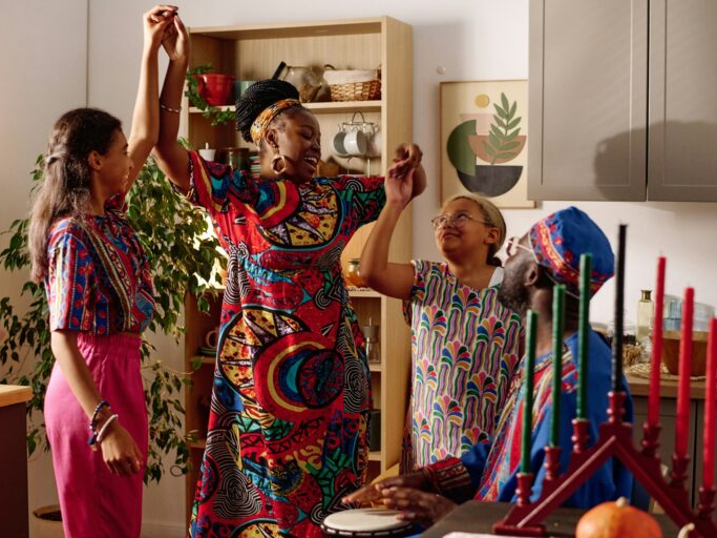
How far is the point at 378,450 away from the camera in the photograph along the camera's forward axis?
12.9ft

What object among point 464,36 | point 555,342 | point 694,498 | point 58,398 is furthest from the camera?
point 464,36

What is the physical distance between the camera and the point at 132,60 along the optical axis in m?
4.45

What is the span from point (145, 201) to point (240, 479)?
1.66m

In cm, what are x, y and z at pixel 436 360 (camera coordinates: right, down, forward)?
(19, 22, 247)

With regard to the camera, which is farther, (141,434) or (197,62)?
(197,62)

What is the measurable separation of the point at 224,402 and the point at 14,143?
2.13 metres

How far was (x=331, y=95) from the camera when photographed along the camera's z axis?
13.0ft

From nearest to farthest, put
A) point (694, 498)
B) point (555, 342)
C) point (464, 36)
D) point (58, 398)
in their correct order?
point (555, 342) → point (58, 398) → point (694, 498) → point (464, 36)

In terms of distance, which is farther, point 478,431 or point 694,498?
point 694,498

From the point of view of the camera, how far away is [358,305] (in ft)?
13.9

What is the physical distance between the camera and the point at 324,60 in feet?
13.7

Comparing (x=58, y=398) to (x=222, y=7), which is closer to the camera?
(x=58, y=398)

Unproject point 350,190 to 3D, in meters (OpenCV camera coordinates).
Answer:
(-0.02, -0.19, 2.45)

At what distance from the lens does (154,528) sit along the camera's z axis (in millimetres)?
4476

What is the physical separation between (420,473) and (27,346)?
2.62m

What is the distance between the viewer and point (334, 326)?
2383mm

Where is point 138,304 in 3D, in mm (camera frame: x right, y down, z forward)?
(-510, 81, 2334)

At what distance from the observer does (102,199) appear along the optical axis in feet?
7.59

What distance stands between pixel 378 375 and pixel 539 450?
105 inches

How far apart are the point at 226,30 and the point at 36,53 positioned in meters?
0.82

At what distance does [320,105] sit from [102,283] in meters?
1.85

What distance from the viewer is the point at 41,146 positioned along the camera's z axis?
4212 millimetres
